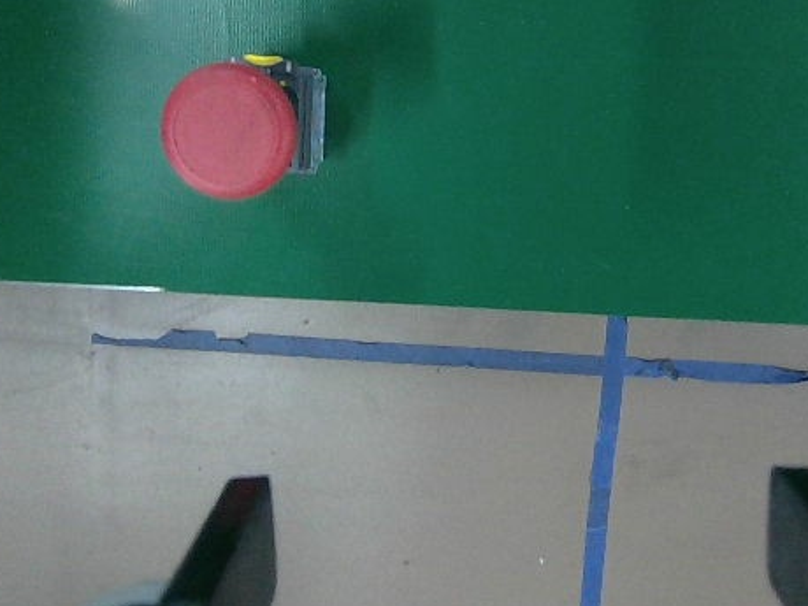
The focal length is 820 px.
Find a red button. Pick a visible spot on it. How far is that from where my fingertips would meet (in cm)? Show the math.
Where the fingertips would meet: at (515, 489), depth ~ 16.0 cm
Red button: at (230, 132), depth ~ 23.6 cm
Ahead = object depth - fingertip depth = 23.6 - 16.0 = 7.6 cm
Right of the fingertips ~ -7.6 cm
Down from the fingertips ~ -7.6 cm
Distance = sqrt(ahead**2 + right**2 + down**2) = sqrt(7.6**2 + (-7.6)**2 + (-7.6)**2) = 13.2 cm
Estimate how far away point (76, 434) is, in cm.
40.3
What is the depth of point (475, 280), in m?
0.31
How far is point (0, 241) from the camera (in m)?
0.31
